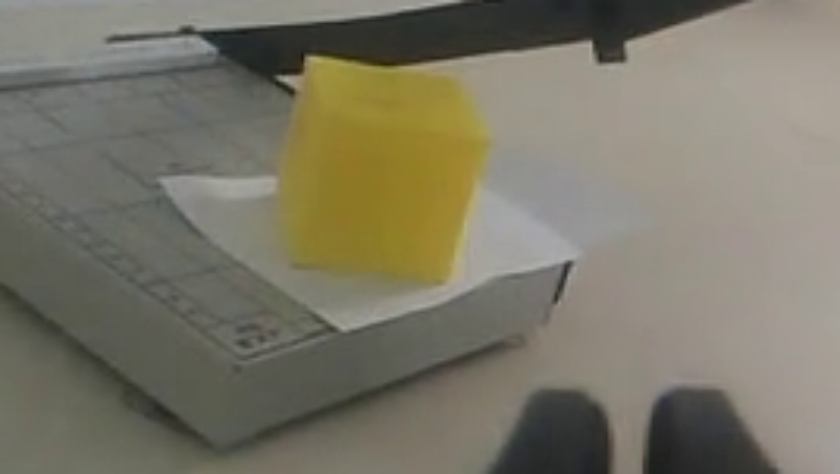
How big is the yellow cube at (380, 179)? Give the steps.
Real span ≈ 7.9 cm
Endpoints: (367, 271), (396, 69)
Span in pixels = √((396 − 367)² + (271 − 69)²) = 204 px
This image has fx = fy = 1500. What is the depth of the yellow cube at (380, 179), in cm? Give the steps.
Depth = focal length × real span / span in pixels = 1500 × 7.9 / 204 = 58.1 cm
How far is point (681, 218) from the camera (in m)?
0.796
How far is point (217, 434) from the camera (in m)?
0.493
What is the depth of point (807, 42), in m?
1.244
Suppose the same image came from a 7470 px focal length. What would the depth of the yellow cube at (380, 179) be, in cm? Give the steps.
Depth = focal length × real span / span in pixels = 7470 × 7.9 / 204 = 289.3 cm
